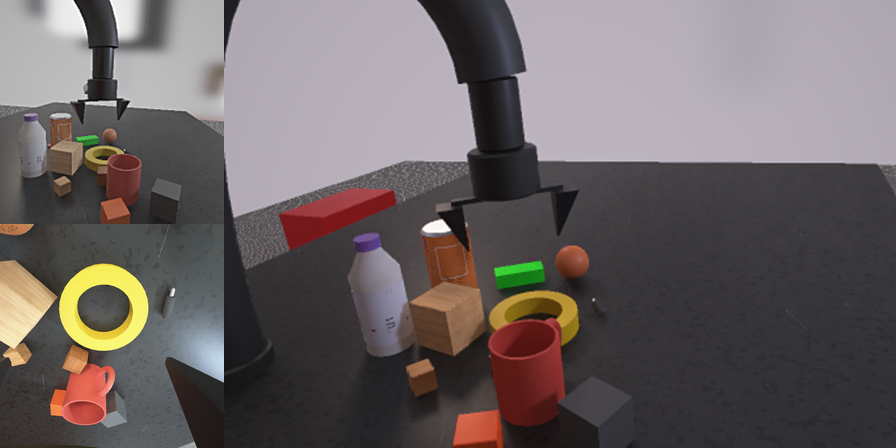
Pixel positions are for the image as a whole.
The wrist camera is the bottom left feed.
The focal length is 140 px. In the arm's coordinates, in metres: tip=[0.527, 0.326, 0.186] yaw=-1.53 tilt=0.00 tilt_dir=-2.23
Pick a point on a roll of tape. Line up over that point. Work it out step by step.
Roll of tape: pixel (105, 278)
Going straight down, the gripper lands at: (94, 304)
Gap right in the image ≈ 0.014 m
Gap up in the image ≈ 0.038 m
Image right, in the arm's axes = (cos(yaw), sin(yaw)) = (cos(-1.53), sin(-1.53)) = (0.041, -0.999)
Image up, in the arm's axes = (-sin(yaw), cos(yaw)) = (0.999, 0.041)
Move = gap right * image right + gap up * image up = 0.014 * (0.041, -0.999) + 0.038 * (0.999, 0.041) = (0.039, -0.012) m
Target = tip + move = (0.527, 0.326) + (0.039, -0.012) = (0.566, 0.314) m
Length of the move = sqrt(0.039^2 + (-0.012)^2) = 0.041 m
Lined up before the move (within 0.02 m)? 0.041 >= 0.02, so no
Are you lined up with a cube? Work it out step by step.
Cube: pixel (75, 359)
Going straight down, the gripper lands at: (94, 304)
Gap right in the image ≈ -0.031 m
Gap up in the image ≈ -0.077 m
Image right, in the arm's axes = (cos(yaw), sin(yaw)) = (cos(-1.53), sin(-1.53)) = (0.041, -0.999)
Image up, in the arm's axes = (-sin(yaw), cos(yaw)) = (0.999, 0.041)
Move = gap right * image right + gap up * image up = -0.031 * (0.041, -0.999) + (-0.077) * (0.999, 0.041) = (-0.078, 0.028) m
Target = tip + move = (0.527, 0.326) + (-0.078, 0.028) = (0.449, 0.354) m
Length of the move = sqrt((-0.078)^2 + 0.028^2) = 0.083 m
Lined up (within 0.02 m)? 0.083 >= 0.02, so no
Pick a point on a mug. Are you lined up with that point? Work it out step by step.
Mug: pixel (87, 392)
Going straight down, the gripper lands at: (94, 304)
Gap right in the image ≈ -0.012 m
Gap up in the image ≈ -0.112 m
Image right, in the arm's axes = (cos(yaw), sin(yaw)) = (cos(-1.53), sin(-1.53)) = (0.041, -0.999)
Image up, in the arm's axes = (-sin(yaw), cos(yaw)) = (0.999, 0.041)
Move = gap right * image right + gap up * image up = -0.012 * (0.041, -0.999) + (-0.112) * (0.999, 0.041) = (-0.112, 0.007) m
Target = tip + move = (0.527, 0.326) + (-0.112, 0.007) = (0.415, 0.333) m
Length of the move = sqrt((-0.112)^2 + 0.007^2) = 0.112 m
Lined up (within 0.02 m)? 0.112 >= 0.02, so no
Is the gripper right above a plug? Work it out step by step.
Plug: pixel (169, 304)
Going straight down, the gripper lands at: (94, 304)
Gap right in the image ≈ 0.100 m
Gap up in the image ≈ 0.004 m
Image right, in the arm's axes = (cos(yaw), sin(yaw)) = (cos(-1.53), sin(-1.53)) = (0.041, -0.999)
Image up, in the arm's axes = (-sin(yaw), cos(yaw)) = (0.999, 0.041)
Move = gap right * image right + gap up * image up = 0.100 * (0.041, -0.999) + 0.004 * (0.999, 0.041) = (0.008, -0.100) m
Target = tip + move = (0.527, 0.326) + (0.008, -0.100) = (0.535, 0.226) m
Length of the move = sqrt(0.008^2 + (-0.100)^2) = 0.100 m
Lined up (within 0.02 m)? 0.100 >= 0.02, so no
